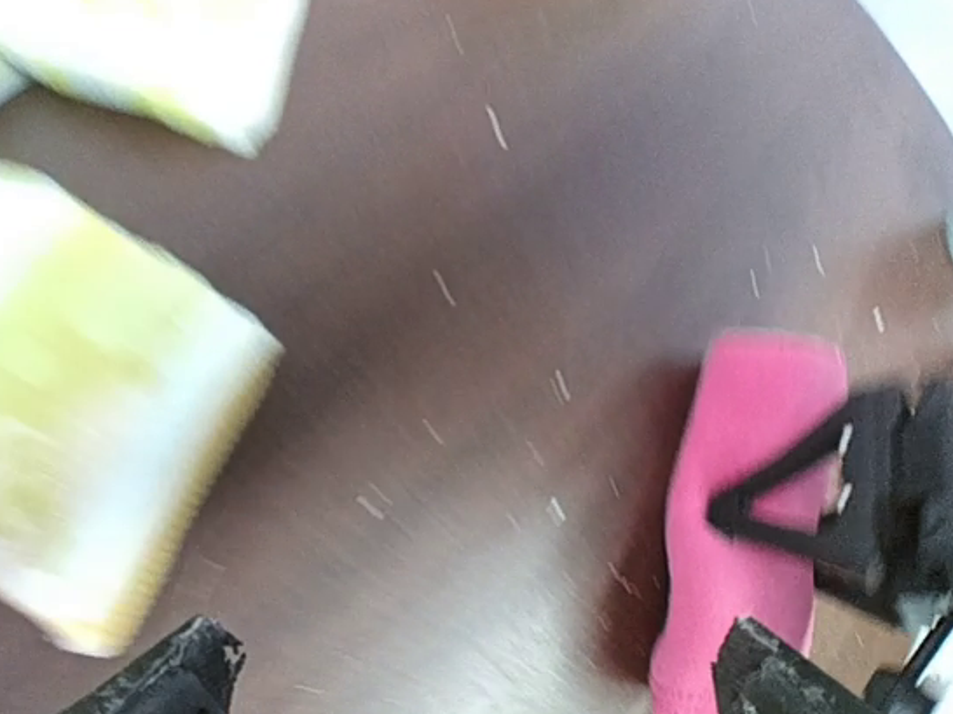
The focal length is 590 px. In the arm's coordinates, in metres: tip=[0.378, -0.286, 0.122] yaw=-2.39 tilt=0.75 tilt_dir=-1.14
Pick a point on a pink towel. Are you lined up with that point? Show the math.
Pink towel: pixel (770, 386)
Where the gripper would land, going straight down: (384, 591)
Error right in the image ≈ 0.150 m
Error up in the image ≈ 0.076 m
Image right, in the arm's axes = (cos(yaw), sin(yaw)) = (cos(-2.39), sin(-2.39)) = (-0.731, -0.683)
Image up, in the arm's axes = (-sin(yaw), cos(yaw)) = (0.683, -0.731)
Move = error right × image right + error up × image up = 0.150 × (-0.731, -0.683) + 0.076 × (0.683, -0.731) = (-0.058, -0.158) m
Goal = tip + move = (0.378, -0.286) + (-0.058, -0.158) = (0.320, -0.444) m
Distance to move = √((-0.058)² + (-0.158)²) = 0.168 m
Lined up (within 0.02 m)? 0.168 ≥ 0.02, so no
